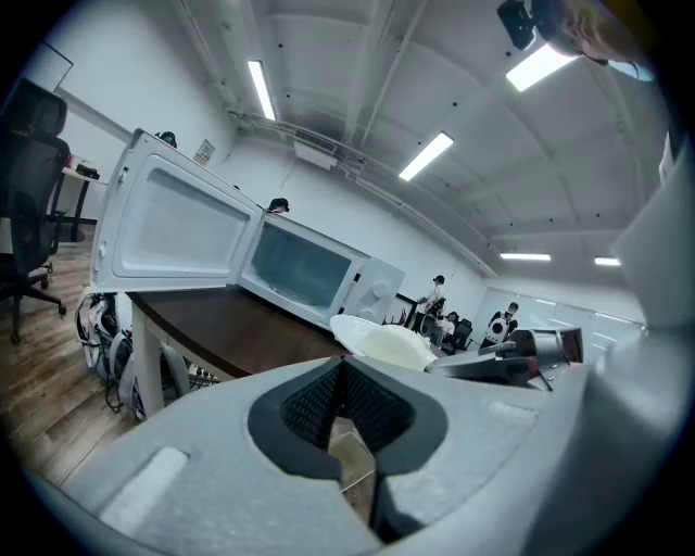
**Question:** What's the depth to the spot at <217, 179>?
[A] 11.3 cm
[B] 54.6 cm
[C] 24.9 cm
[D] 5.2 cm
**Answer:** [C] 24.9 cm

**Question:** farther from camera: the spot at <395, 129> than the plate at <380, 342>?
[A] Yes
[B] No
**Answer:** [A] Yes

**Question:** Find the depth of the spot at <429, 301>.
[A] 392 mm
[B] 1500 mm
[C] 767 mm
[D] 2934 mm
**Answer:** [D] 2934 mm

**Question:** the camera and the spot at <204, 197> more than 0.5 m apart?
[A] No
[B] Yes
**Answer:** [A] No

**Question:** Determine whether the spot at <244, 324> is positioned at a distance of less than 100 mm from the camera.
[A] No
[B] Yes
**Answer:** [A] No

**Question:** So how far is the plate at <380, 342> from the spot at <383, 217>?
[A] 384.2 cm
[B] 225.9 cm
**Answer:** [A] 384.2 cm

